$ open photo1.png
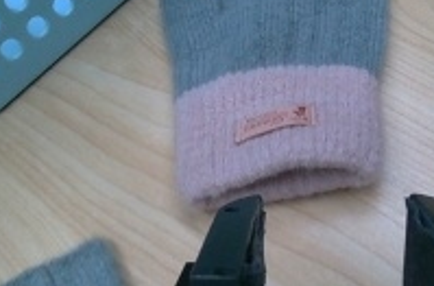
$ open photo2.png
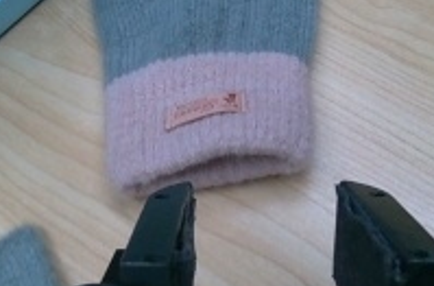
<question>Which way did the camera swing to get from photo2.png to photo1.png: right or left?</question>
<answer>Left</answer>
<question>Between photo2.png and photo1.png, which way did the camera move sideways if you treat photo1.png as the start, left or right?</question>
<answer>Right</answer>
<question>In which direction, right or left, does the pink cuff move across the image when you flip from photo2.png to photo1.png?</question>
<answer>Right</answer>
